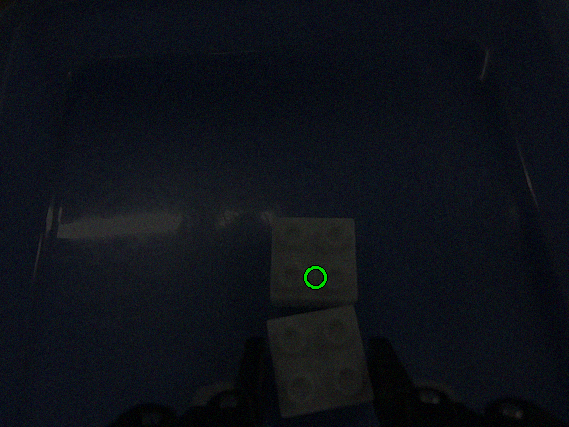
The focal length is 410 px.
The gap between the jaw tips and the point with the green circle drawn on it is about 0.037 m.
